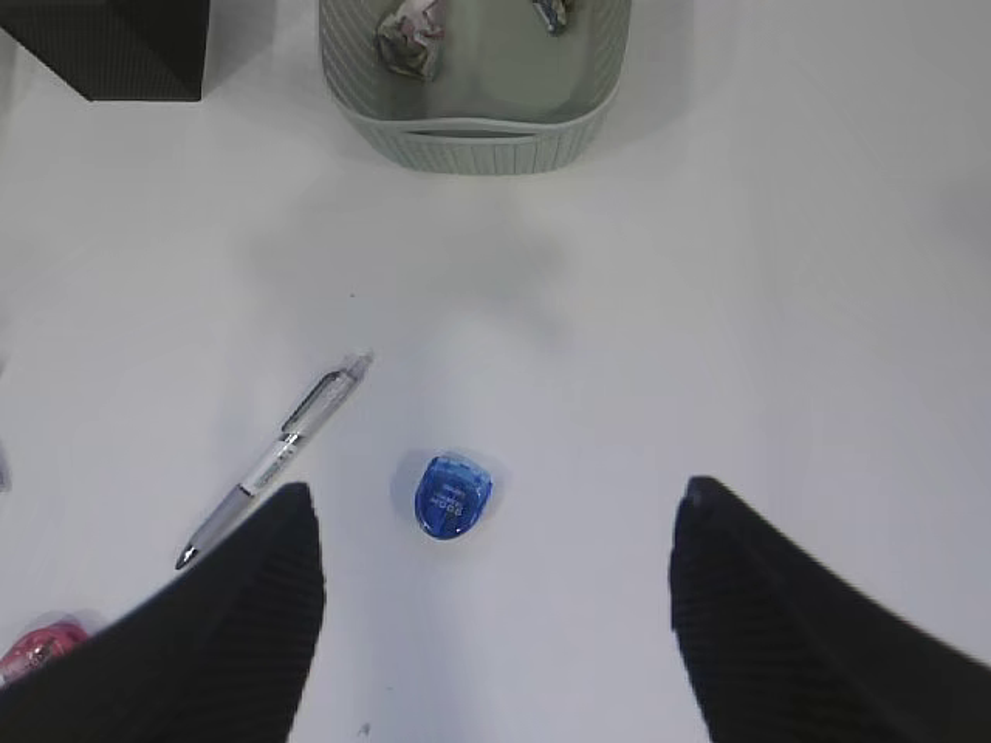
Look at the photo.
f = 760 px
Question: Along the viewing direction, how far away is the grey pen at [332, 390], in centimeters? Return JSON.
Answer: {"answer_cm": 42}

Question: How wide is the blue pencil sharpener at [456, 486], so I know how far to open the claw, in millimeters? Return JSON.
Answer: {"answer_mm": 35}

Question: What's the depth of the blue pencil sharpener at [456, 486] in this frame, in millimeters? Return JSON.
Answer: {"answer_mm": 401}

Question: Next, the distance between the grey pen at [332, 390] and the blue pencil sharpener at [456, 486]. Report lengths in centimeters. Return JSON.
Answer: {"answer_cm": 9}

